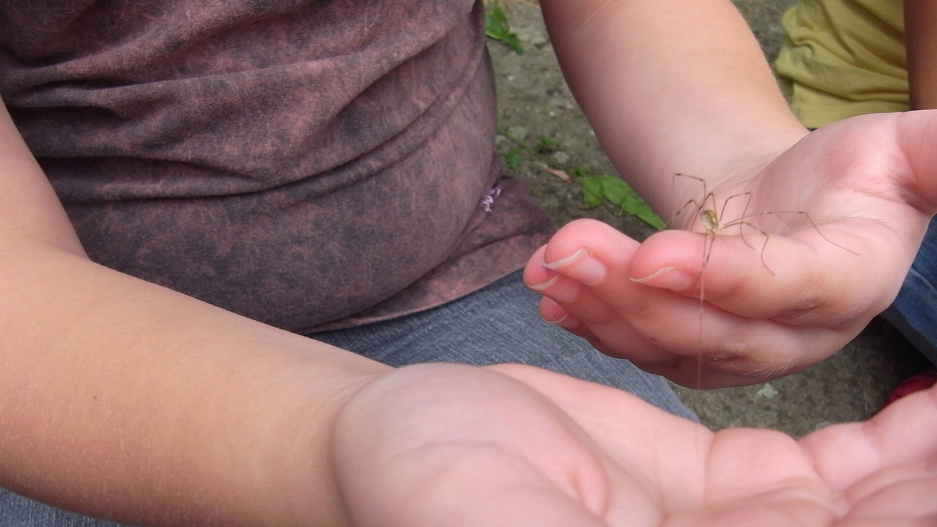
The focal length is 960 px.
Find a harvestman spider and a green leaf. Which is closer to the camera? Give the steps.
Harvestman spider: pixel (717, 228), depth ≈ 24.0 cm
Green leaf: pixel (618, 198), depth ≈ 46.7 cm
Compare the depths: 24.0 < 46.7
Closer to the camera: harvestman spider
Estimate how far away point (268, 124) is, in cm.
25.2
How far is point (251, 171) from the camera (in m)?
0.251
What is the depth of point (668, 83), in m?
0.287
